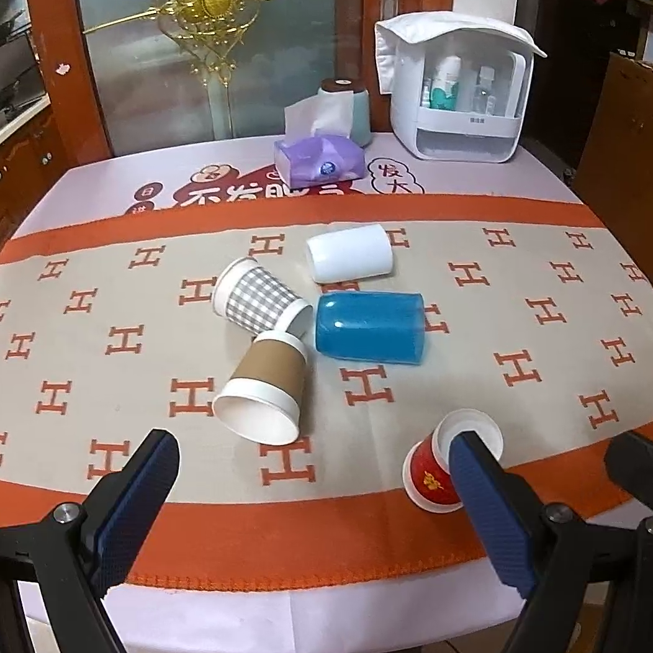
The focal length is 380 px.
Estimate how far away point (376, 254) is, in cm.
43.5
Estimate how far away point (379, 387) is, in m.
0.371
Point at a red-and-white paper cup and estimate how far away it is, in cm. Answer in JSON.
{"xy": [430, 488], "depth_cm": 27.3}
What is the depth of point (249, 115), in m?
0.792
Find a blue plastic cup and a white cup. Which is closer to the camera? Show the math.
Blue plastic cup: pixel (357, 326), depth ≈ 35.8 cm
White cup: pixel (357, 253), depth ≈ 43.4 cm
Compare the depths: 35.8 < 43.4
Closer to the camera: blue plastic cup
